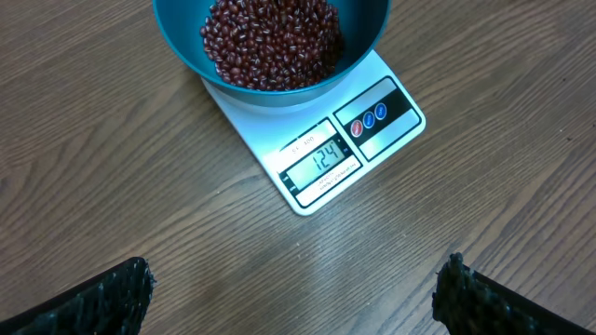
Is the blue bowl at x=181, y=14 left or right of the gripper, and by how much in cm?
9.2 centimeters left
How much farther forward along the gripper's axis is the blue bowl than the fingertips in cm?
~19.2 centimeters
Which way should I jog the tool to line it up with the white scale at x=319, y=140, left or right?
Right
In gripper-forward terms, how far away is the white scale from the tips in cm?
~18.6 centimeters
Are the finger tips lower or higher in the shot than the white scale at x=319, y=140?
Lower
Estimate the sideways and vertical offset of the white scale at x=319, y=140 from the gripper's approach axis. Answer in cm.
1.8 centimeters right / 2.5 centimeters down
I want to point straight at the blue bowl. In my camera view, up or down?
Up
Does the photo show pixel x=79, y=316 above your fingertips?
No
